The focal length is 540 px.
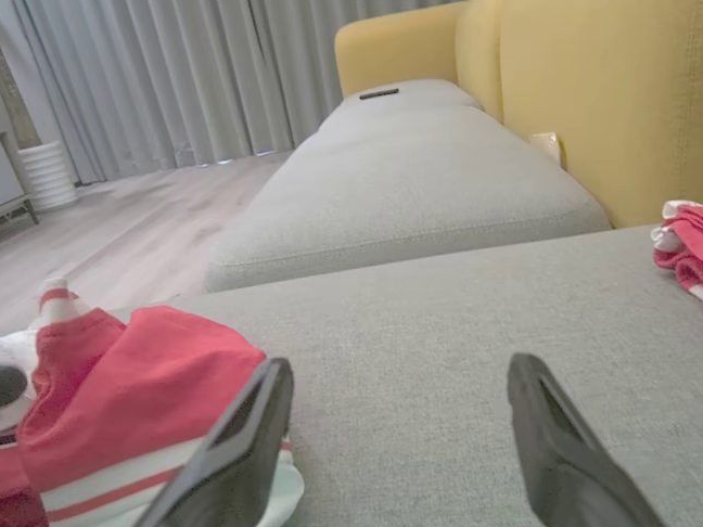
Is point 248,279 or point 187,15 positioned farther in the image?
point 187,15

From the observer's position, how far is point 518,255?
17.46 inches

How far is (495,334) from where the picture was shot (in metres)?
0.316

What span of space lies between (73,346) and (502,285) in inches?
11.05

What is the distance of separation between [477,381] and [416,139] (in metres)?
0.887

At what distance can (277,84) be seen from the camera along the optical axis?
3.865 meters

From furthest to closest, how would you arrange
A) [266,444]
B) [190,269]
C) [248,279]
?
[190,269], [248,279], [266,444]

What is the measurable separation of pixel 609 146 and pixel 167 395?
27.52 inches

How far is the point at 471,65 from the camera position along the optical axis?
6.918ft

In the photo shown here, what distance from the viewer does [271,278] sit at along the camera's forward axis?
27.58 inches

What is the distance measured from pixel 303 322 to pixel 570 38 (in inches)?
29.29

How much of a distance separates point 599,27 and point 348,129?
764mm

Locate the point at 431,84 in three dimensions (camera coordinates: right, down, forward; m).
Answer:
(0.350, -0.777, 2.412)

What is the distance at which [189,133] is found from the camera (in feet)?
13.156

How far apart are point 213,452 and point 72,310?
14.1 cm

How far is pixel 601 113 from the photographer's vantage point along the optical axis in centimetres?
73.9

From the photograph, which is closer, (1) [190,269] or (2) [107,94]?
(1) [190,269]

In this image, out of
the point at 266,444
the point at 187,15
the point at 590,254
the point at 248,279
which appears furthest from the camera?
the point at 187,15

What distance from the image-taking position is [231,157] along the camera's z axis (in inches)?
158.67

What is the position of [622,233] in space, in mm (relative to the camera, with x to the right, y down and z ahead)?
(239, -27, 461)

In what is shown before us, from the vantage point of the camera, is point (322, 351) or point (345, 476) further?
point (322, 351)

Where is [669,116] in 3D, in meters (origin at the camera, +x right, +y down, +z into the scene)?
(0.343, -0.159, 0.569)

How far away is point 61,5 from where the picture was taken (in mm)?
3793
